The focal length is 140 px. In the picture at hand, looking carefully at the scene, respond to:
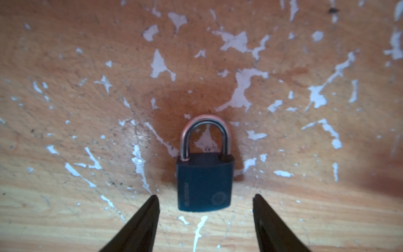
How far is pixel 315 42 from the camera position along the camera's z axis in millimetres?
85

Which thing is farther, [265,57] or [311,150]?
[311,150]

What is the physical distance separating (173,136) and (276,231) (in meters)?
0.071

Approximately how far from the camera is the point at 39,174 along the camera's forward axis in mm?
91

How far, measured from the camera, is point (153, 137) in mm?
92

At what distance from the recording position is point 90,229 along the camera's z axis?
0.109 meters

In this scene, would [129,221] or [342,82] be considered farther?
[342,82]

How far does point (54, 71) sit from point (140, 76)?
0.146 feet

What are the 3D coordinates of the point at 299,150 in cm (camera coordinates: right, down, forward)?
(7.1, 2.1, 10.7)

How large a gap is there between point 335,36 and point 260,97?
0.181 ft

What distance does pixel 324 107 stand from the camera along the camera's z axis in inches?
3.86

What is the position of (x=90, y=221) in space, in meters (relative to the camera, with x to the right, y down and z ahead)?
(-0.087, 0.071, 0.106)

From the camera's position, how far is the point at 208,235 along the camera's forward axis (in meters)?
0.123

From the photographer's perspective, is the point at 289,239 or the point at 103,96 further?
the point at 103,96

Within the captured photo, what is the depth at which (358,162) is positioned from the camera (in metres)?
0.116

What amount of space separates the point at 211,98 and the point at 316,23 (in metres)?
0.073

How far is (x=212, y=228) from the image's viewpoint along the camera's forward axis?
0.121 metres
